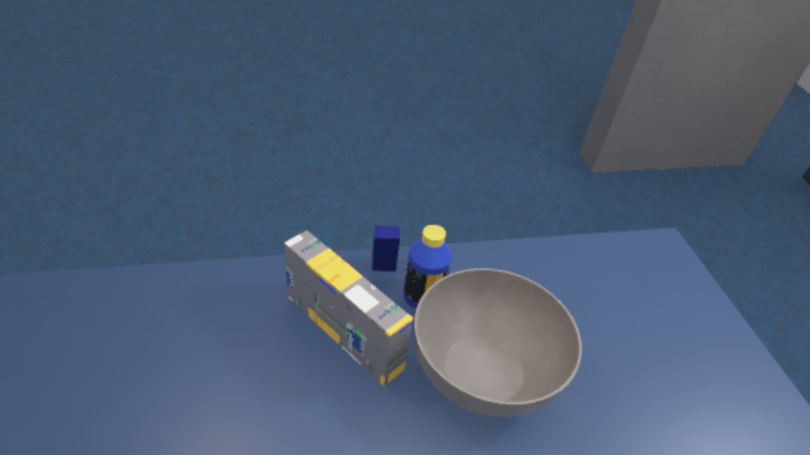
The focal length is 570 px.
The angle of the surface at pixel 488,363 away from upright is 90 deg.
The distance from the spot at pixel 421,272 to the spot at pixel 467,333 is 11.3 cm.
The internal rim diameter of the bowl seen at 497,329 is 20.1 cm.
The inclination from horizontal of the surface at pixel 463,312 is 50 deg.
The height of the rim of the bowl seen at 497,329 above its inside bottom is 8.7 cm.
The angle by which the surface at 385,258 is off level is 90 deg.
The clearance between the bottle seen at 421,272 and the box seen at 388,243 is 3.0 cm.
